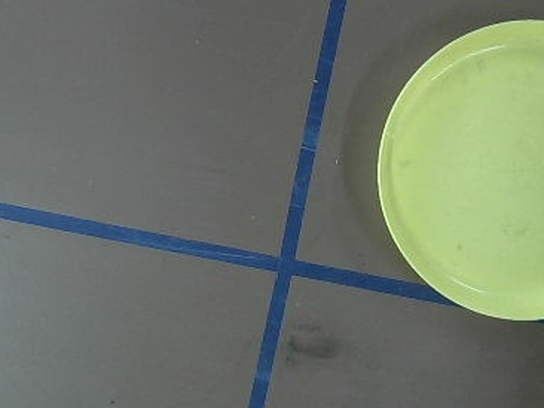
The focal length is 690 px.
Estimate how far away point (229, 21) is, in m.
0.437
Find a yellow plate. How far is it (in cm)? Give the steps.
Position in the image: (517, 152)
Edge pixels: (517, 21), (517, 318)
Apparent span = 318 - 21 = 297 px
True span ≈ 18.5 cm
Distance from the camera = focal length · true span / apparent span = 690 · 18.5 / 297 = 43.0 cm
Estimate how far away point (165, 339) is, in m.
0.445
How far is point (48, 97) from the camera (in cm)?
43.9
